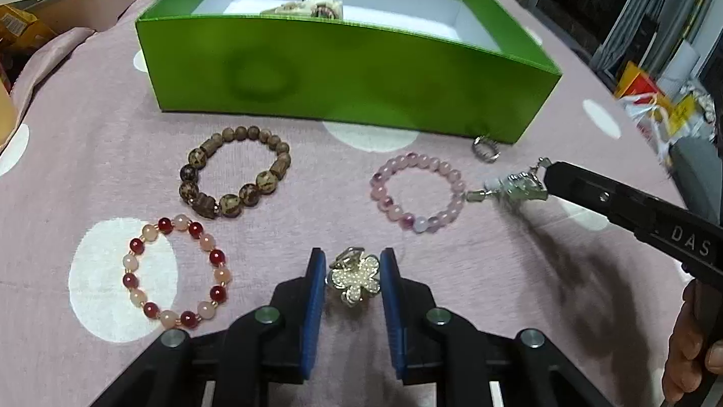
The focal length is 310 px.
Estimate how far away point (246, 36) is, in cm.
14.9
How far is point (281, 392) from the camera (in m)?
0.107
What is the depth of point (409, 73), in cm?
17.4
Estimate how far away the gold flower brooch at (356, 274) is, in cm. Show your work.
True size ≈ 2.1 cm
Endpoints: (338, 255), (375, 295)
Size in the image = √((375 - 338)² + (295 - 255)²) = 54 px
Distance = focal length · true size / size in the image = 310 · 2.1 / 54 = 12.1 cm
